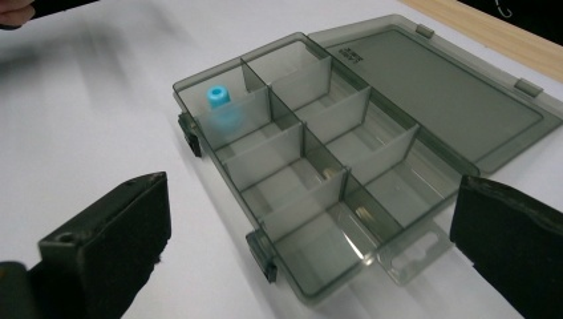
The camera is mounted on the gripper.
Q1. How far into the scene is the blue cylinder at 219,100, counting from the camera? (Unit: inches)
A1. 9.1

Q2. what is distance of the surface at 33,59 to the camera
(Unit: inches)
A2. 13.9

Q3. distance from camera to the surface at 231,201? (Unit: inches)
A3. 8.6

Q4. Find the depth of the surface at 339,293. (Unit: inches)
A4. 7.0

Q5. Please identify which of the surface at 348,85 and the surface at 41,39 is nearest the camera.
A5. surface at 348,85

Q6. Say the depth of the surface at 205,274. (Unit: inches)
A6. 7.4

